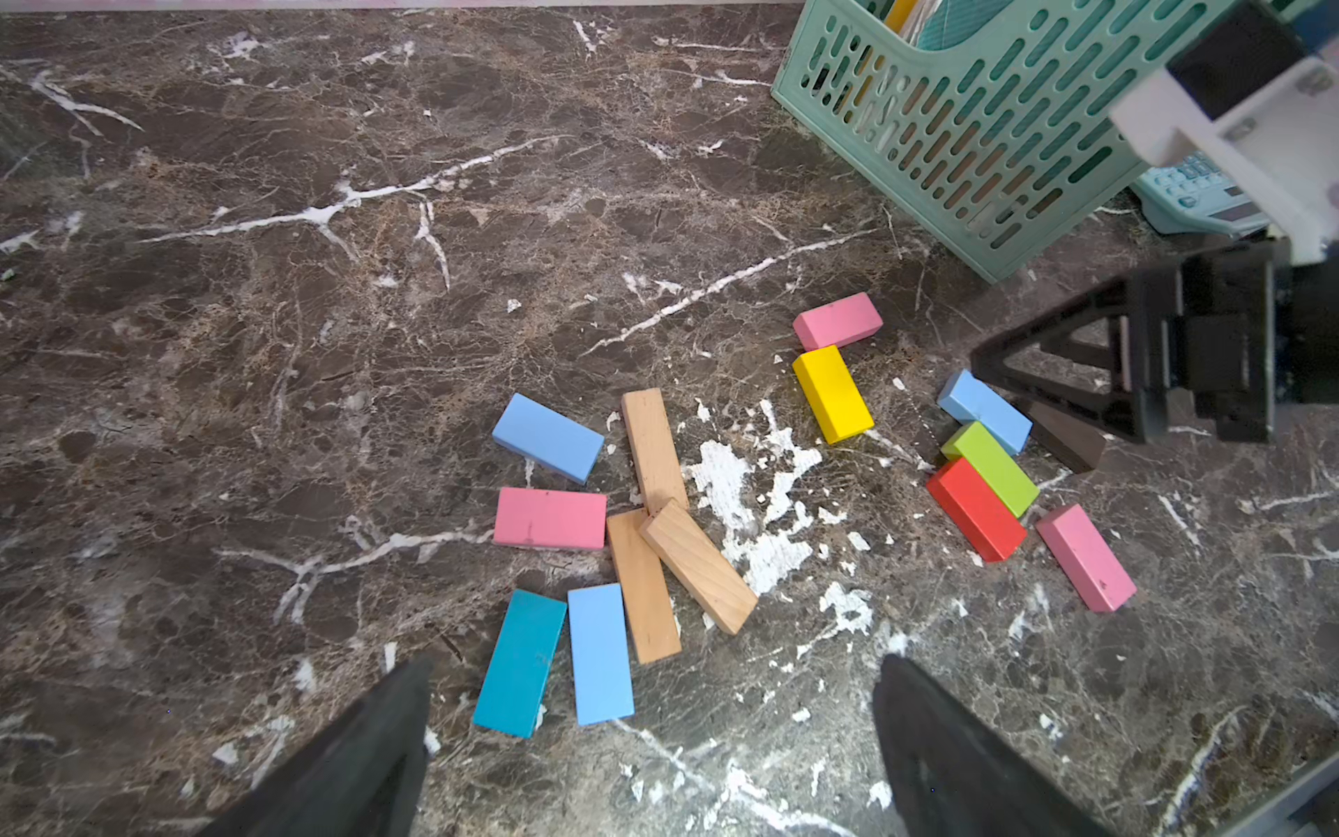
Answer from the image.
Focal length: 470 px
Check the length of the light blue brick at column 532, row 431. Answer in cm. 6.0 centimeters.
